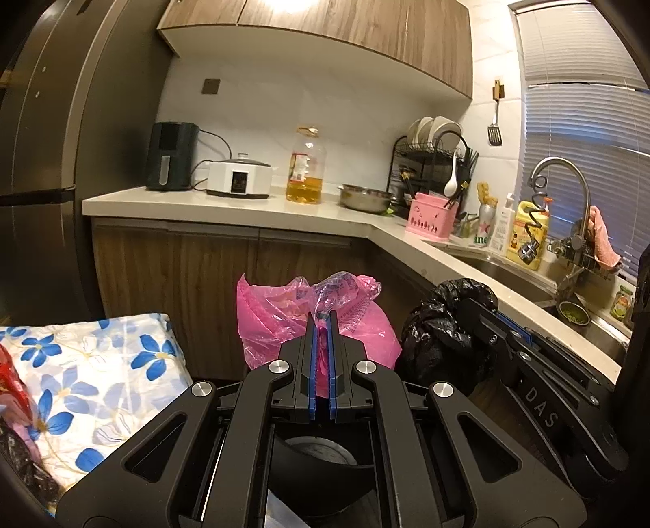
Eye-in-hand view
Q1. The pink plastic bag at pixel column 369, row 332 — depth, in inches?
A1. 5.2 inches

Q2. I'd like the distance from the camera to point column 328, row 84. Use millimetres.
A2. 1072 millimetres

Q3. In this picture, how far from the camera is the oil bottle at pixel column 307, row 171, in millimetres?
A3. 1000 millimetres

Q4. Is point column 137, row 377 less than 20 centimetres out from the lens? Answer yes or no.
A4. no

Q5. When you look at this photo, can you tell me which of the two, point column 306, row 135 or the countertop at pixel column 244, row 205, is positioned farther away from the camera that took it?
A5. point column 306, row 135

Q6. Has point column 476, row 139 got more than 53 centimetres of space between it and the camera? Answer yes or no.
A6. yes

